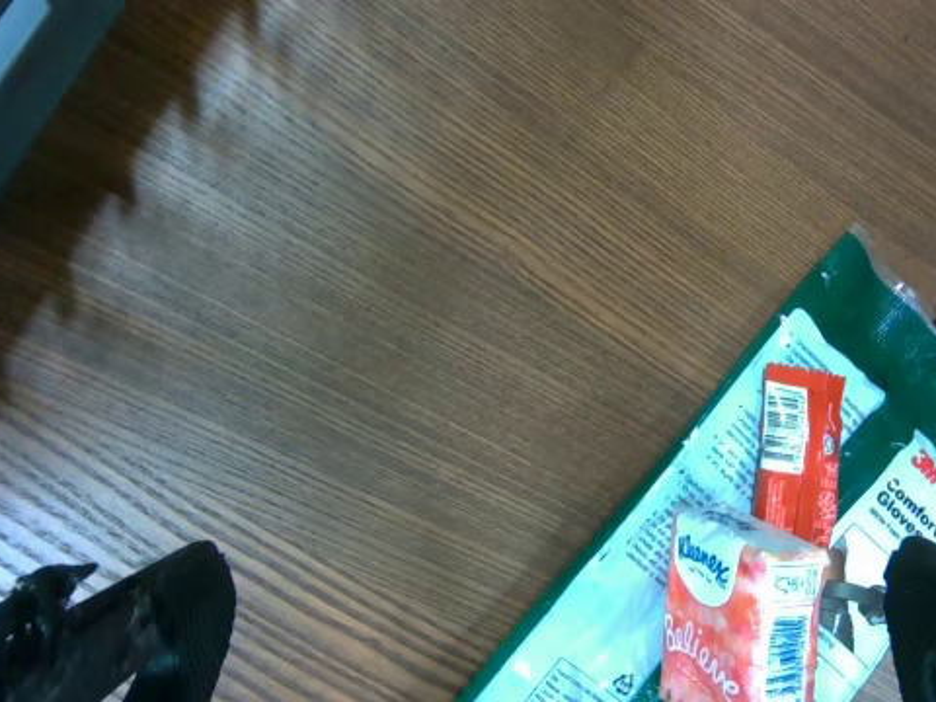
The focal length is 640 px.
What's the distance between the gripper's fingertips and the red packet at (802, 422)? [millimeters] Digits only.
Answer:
161
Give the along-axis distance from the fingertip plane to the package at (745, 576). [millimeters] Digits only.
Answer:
69
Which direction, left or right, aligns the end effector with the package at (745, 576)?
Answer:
right
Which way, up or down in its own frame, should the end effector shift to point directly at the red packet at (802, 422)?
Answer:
down
